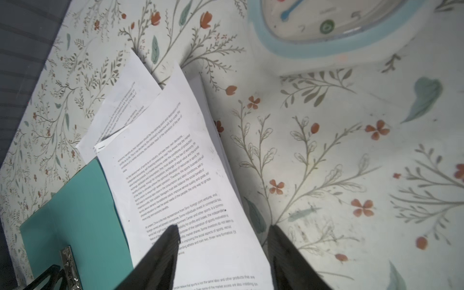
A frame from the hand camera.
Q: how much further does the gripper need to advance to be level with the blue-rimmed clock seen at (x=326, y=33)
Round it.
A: 0.05 metres.
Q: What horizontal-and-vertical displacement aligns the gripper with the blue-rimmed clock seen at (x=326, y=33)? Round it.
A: 0.06 metres right; 0.10 metres up.
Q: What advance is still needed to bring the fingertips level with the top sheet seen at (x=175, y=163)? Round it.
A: 0.11 metres.
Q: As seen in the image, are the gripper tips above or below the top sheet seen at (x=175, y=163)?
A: Below.
